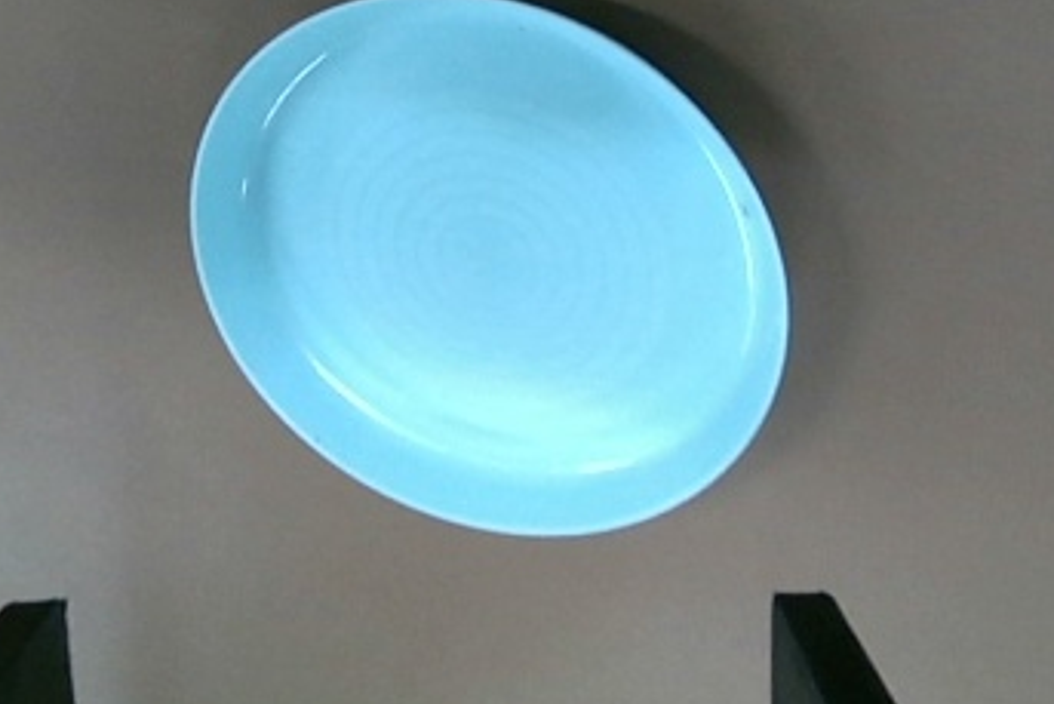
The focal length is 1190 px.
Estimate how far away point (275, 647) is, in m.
0.483
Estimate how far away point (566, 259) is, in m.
0.353
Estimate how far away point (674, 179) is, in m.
0.329
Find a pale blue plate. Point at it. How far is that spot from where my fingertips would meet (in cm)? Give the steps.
Where the fingertips would meet: at (420, 616), depth ≈ 16.4 cm
Pale blue plate: at (496, 272), depth ≈ 36.3 cm
Ahead = object depth - fingertip depth = 36.3 - 16.4 = 19.9 cm
Right of the fingertips ≈ 1.0 cm
Down from the fingertips ≈ -3.3 cm
Total distance = √(ahead² + right² + down²) = √(19.9² + 1.0² + (-3.3)²) = 20.2 cm
